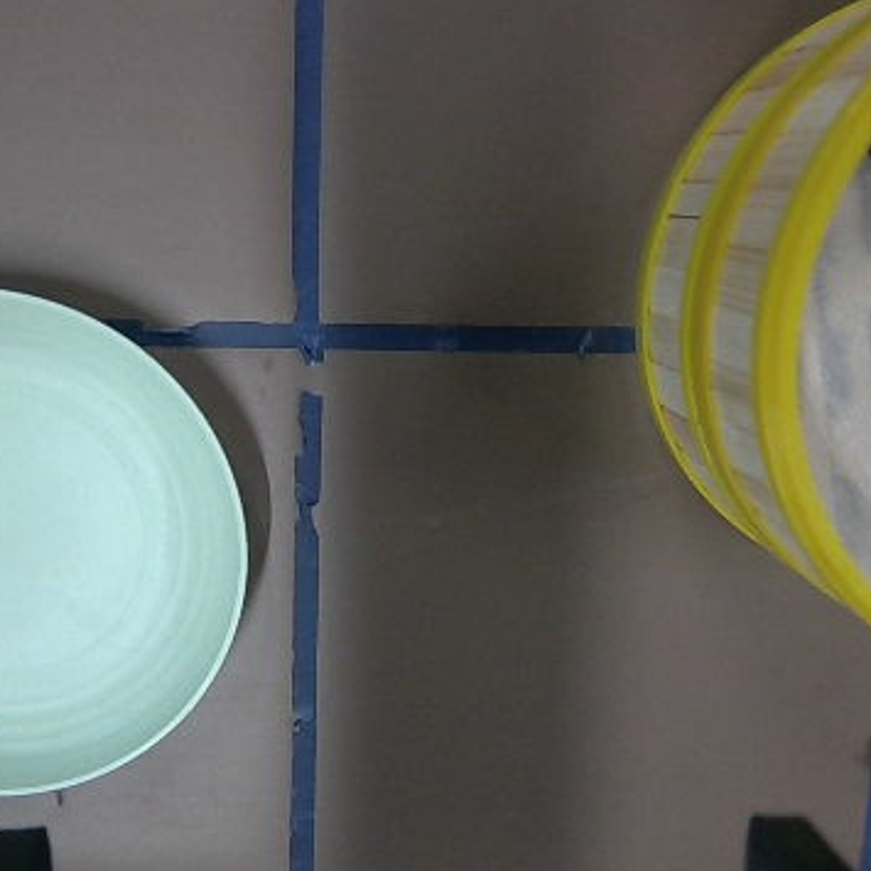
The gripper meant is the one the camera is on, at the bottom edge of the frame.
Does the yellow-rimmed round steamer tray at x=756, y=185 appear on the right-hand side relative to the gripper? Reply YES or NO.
YES
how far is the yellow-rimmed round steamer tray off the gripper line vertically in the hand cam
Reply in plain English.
Viewed through the wrist-mounted camera, the yellow-rimmed round steamer tray is displaced vertically from the gripper's boresight by 11.6 cm up.
